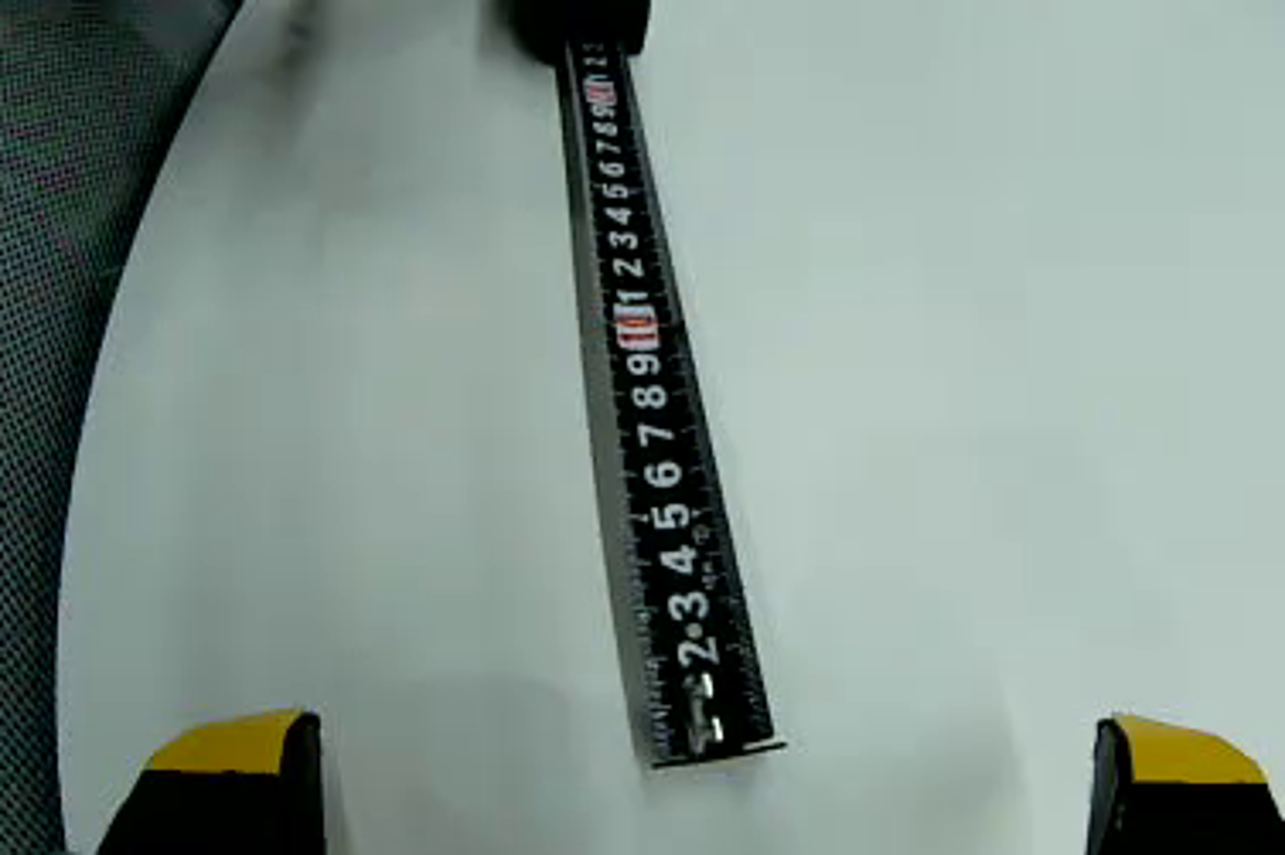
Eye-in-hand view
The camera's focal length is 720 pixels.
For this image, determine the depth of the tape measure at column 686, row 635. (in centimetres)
14.2cm
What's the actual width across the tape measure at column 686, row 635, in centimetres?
2.8cm
